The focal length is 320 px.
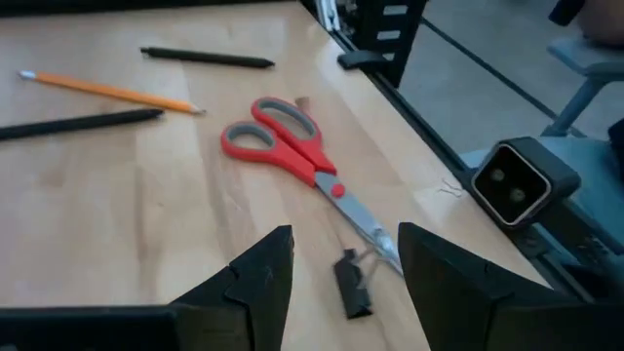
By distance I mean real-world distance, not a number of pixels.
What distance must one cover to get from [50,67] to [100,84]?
65 millimetres

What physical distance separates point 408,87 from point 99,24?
70.81 inches

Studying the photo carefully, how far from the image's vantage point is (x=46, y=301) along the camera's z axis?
0.166 meters

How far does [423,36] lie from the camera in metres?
2.470

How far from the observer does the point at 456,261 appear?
0.074 m

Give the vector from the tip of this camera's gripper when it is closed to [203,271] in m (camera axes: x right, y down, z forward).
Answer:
(-0.075, 0.035, 0.075)

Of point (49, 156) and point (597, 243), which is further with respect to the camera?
point (49, 156)

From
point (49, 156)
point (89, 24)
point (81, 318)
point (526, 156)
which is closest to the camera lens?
point (81, 318)

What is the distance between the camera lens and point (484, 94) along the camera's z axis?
6.423 feet

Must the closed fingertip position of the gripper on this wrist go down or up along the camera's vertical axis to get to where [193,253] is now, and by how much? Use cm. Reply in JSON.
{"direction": "down", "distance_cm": 2.6}

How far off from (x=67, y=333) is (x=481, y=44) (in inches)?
116.41

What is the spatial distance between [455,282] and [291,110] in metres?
0.230

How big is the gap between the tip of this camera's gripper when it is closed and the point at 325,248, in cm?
9.4

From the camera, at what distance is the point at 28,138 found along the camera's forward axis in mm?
245

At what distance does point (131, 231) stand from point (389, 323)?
0.166 m

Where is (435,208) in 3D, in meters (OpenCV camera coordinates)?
(0.088, 0.021, 0.230)

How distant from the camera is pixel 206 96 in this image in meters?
0.300

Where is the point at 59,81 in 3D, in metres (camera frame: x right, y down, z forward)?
(-0.238, -0.091, 0.292)

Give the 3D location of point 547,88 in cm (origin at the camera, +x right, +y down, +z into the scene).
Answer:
(153.9, -59.9, 206.4)

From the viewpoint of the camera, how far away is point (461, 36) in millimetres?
2522

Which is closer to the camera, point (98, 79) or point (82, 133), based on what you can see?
point (82, 133)

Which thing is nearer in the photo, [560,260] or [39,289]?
[39,289]

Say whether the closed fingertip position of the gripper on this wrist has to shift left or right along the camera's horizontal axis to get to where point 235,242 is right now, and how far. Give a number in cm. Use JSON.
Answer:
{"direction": "left", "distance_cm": 6.0}

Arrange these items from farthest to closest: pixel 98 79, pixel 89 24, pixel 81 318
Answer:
1. pixel 89 24
2. pixel 98 79
3. pixel 81 318

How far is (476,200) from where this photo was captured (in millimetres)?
235

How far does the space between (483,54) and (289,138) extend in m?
2.615

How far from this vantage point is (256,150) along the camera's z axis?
0.798 ft
